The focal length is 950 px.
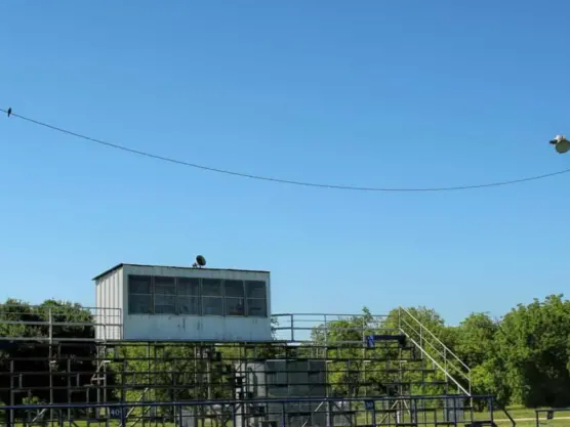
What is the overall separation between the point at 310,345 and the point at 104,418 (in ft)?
28.8

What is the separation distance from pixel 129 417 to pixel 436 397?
8425mm

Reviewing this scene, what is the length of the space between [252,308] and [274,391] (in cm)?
305

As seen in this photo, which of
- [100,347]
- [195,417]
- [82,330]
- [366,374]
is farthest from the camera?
[82,330]

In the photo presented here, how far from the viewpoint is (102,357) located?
83.1 feet

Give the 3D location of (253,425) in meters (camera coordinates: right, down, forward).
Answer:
(-1.00, 6.85, 30.26)

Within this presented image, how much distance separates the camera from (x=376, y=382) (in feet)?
103

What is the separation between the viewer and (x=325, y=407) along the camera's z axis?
3178 cm

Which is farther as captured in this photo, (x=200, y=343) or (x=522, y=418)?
(x=522, y=418)

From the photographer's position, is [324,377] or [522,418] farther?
[522,418]

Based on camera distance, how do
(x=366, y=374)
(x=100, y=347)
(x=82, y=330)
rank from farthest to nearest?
(x=82, y=330), (x=366, y=374), (x=100, y=347)

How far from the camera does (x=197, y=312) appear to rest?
3086 centimetres

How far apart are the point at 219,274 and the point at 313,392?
5.64 metres

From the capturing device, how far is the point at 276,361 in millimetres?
31399

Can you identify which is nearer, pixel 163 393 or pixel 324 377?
pixel 324 377

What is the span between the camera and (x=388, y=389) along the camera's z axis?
35.5 m

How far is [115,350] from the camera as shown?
3019 centimetres

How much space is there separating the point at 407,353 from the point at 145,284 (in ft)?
34.6

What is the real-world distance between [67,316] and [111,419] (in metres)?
38.3

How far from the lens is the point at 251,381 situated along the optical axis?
32.5m

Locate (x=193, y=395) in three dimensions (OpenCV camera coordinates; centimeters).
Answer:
(-409, 816, 4182)

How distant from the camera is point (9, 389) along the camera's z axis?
25362 mm

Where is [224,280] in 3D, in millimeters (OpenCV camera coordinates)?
(-2039, 2232, 31513)
